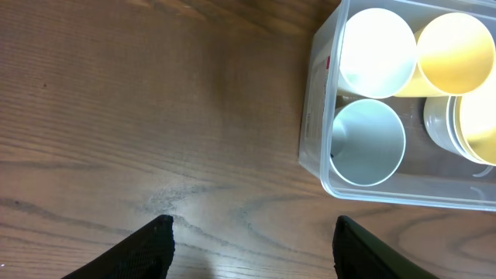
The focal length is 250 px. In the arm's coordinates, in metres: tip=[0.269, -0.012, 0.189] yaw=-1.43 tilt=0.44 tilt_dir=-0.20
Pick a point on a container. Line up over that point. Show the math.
Container: at (439, 180)
Where the gripper would land: (221, 162)
Error right in the picture ≈ 0.289 m
Error up in the picture ≈ -0.029 m
Picture right, in the arm's axes = (cos(yaw), sin(yaw)) = (cos(-1.43), sin(-1.43)) = (0.140, -0.990)
Picture up, in the arm's axes = (-sin(yaw), cos(yaw)) = (0.990, 0.140)
Move = error right × picture right + error up × picture up = 0.289 × (0.140, -0.990) + (-0.029) × (0.990, 0.140) = (0.012, -0.290) m
Goal = tip + move = (0.269, -0.012) + (0.012, -0.290) = (0.281, -0.302) m
Distance to move = √(0.012² + (-0.290)²) = 0.290 m
Lined up to begin with (within 0.02 m)? 0.290 ≥ 0.02, so no
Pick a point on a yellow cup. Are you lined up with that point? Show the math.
Yellow cup: at (455, 42)
Where the gripper would land: (221, 162)
Error right in the picture ≈ 0.221 m
Error up in the picture ≈ 0.124 m
Picture right, in the arm's axes = (cos(yaw), sin(yaw)) = (cos(-1.43), sin(-1.43)) = (0.140, -0.990)
Picture up, in the arm's axes = (-sin(yaw), cos(yaw)) = (0.990, 0.140)
Move = error right × picture right + error up × picture up = 0.221 × (0.140, -0.990) + 0.124 × (0.990, 0.140) = (0.154, -0.201) m
Goal = tip + move = (0.269, -0.012) + (0.154, -0.201) = (0.423, -0.213) m
Distance to move = √(0.154² + (-0.201)²) = 0.253 m
Lined up (within 0.02 m)? 0.253 ≥ 0.02, so no
